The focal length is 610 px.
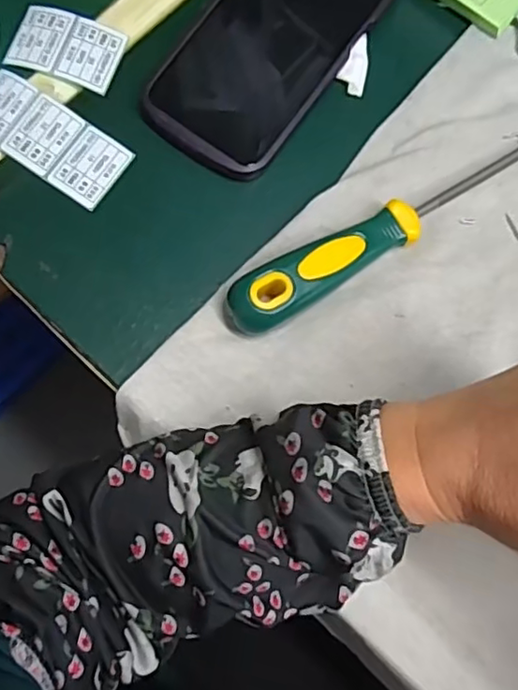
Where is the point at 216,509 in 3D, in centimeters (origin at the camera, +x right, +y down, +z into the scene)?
(-1.7, 6.6, 24.4)

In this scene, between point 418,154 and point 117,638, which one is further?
point 418,154

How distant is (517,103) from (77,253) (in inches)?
10.20

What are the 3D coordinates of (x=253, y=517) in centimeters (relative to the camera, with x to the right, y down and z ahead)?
(-0.3, 6.9, 24.3)

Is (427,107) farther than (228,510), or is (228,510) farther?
(427,107)

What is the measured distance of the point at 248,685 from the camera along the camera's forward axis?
410 mm

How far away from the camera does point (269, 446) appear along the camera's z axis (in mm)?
243

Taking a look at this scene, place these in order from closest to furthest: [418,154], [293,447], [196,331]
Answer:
[293,447], [196,331], [418,154]

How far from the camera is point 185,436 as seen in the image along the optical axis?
0.898 feet

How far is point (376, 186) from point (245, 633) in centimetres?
30.8

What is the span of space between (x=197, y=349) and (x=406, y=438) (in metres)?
0.118

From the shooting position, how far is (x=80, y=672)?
221 mm

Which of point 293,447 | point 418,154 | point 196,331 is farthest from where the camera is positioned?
point 418,154

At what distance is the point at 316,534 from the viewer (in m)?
0.232

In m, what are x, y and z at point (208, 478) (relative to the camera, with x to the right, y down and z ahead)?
(-0.021, 0.055, 0.250)

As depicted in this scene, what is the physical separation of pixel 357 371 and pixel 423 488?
98 mm

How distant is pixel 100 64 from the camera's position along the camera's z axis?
0.338 metres

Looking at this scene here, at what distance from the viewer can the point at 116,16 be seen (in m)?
0.347

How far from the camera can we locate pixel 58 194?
0.320 meters

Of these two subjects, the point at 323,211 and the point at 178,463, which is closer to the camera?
the point at 178,463

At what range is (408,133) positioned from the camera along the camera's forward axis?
0.348 meters

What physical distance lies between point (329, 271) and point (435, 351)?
72mm

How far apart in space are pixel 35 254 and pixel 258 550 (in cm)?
18.7
